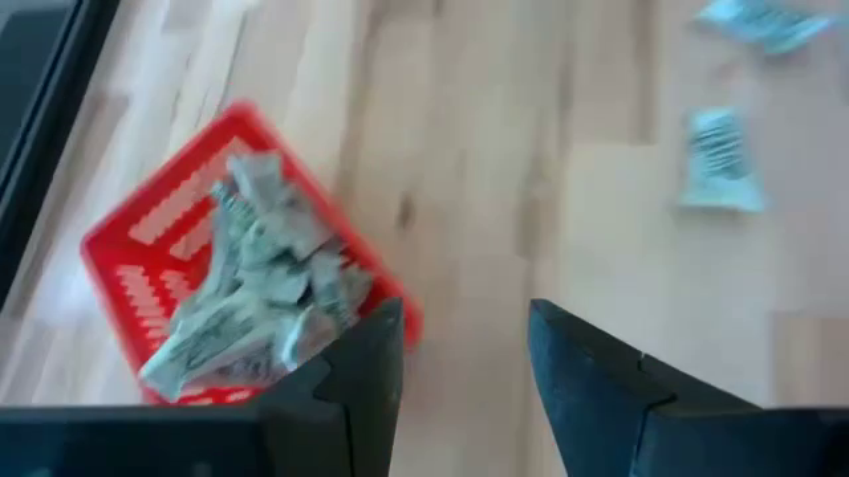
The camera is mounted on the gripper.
- State the distance between the gripper fingertips and the red basket near (146,245). Use cm. Tell me briefly.
- Roughly 20.5 cm.
